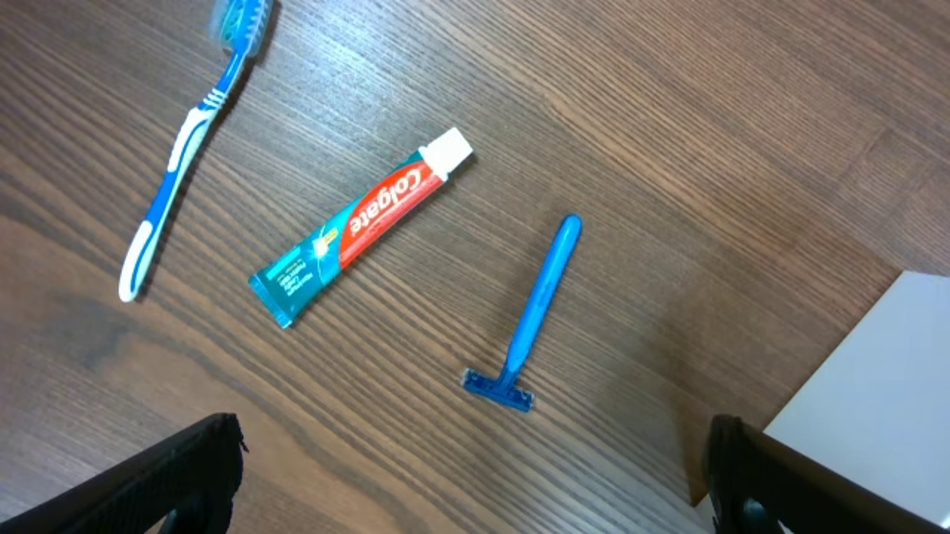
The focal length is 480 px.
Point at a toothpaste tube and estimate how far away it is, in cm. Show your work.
Position in the image: (302, 273)
Opposite edges: (265, 304), (470, 149)
Apparent span = √((470 − 265)² + (304 − 149)²) = 257 px
Actual span ≈ 14.1 cm
Distance = focal length × actual span ÷ apparent span = 480 × 14.1 ÷ 257 = 26.3 cm
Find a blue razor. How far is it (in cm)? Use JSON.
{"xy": [499, 390], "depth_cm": 26.9}
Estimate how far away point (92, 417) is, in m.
0.28
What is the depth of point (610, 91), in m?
0.26
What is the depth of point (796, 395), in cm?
27.9
